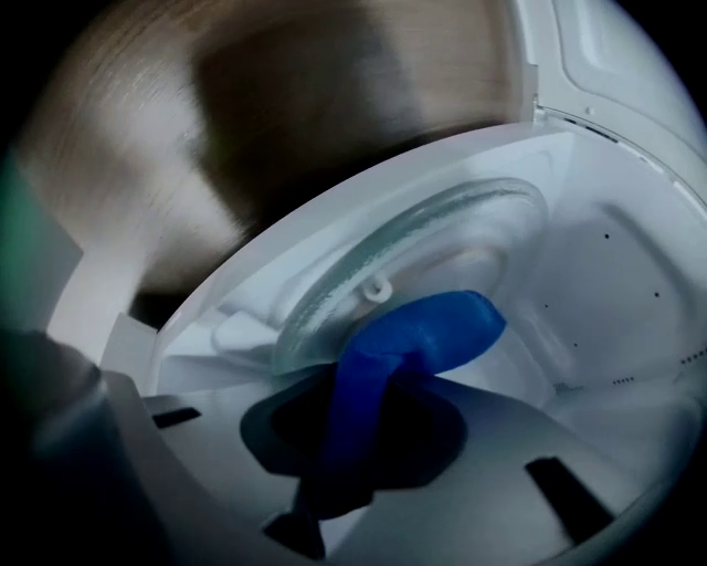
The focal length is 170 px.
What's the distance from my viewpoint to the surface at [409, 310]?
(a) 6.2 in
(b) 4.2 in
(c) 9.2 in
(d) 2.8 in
(b) 4.2 in

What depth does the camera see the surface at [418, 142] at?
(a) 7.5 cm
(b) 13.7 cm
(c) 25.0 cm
(a) 7.5 cm

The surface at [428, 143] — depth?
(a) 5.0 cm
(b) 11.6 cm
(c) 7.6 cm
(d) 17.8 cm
(c) 7.6 cm

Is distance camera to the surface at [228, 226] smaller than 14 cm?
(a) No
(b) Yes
(b) Yes

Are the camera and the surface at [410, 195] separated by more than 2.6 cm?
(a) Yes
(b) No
(a) Yes

